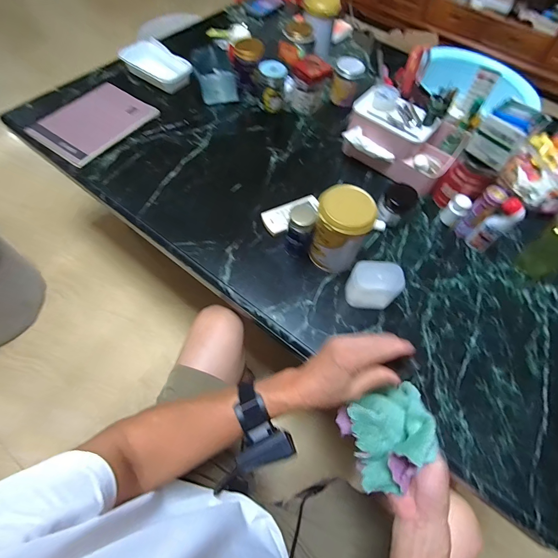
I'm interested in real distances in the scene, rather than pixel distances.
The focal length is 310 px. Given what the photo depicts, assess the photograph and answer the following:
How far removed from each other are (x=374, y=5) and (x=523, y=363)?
2.411 metres

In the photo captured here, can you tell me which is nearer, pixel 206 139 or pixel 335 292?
pixel 335 292

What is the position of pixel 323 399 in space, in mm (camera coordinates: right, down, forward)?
(55, 148, 383)

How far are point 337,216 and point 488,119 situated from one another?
34.0 cm

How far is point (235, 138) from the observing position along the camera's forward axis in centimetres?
80.2

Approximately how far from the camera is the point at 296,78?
2.744 feet

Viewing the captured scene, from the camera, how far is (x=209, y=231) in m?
0.659

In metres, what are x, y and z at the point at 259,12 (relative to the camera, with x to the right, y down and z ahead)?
(-0.067, -0.936, 1.100)

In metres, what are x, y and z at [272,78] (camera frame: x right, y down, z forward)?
(-0.017, -0.510, 0.796)

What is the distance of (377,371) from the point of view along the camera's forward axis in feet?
1.260

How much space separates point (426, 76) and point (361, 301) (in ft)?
2.052

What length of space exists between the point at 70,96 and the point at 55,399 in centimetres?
87.1

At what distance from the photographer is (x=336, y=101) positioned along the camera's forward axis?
0.887 m

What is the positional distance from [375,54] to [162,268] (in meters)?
1.961

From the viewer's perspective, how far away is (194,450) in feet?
1.232

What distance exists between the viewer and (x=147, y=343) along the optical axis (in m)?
1.045

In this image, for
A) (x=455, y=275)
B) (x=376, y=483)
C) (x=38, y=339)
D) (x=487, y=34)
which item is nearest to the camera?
(x=376, y=483)

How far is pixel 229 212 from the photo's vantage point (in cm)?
68.3

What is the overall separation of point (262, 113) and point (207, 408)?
0.773 m

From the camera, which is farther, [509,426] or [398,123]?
[398,123]

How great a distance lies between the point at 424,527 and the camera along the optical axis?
361mm

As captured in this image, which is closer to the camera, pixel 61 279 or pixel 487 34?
pixel 61 279

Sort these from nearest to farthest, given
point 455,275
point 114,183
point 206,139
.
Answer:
point 455,275 → point 114,183 → point 206,139
